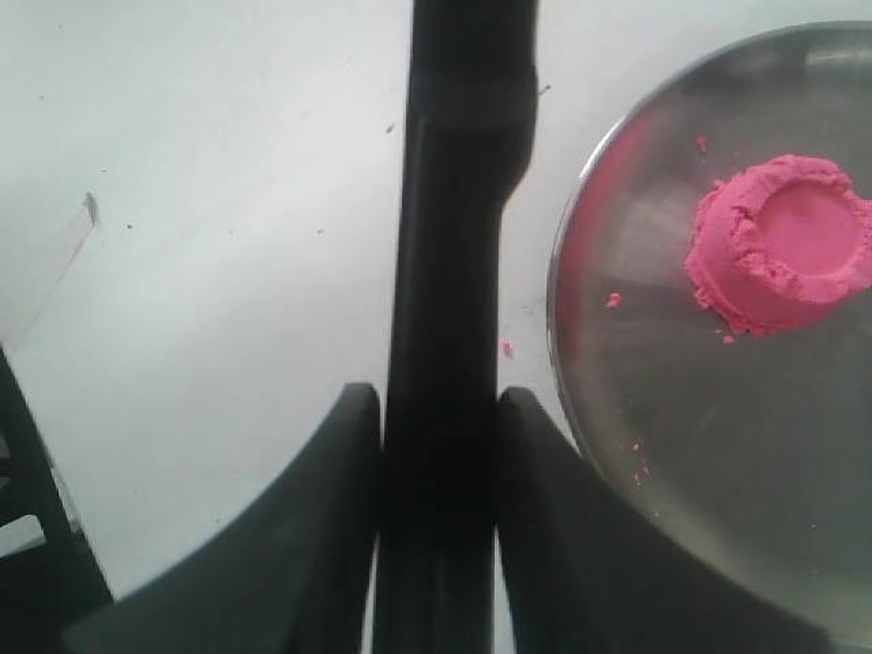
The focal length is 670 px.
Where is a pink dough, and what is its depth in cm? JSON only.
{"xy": [784, 245], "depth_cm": 28.9}
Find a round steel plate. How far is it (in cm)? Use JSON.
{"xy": [642, 410], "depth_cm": 31.2}
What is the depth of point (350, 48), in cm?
38.5
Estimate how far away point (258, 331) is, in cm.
34.6
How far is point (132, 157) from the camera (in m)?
0.381
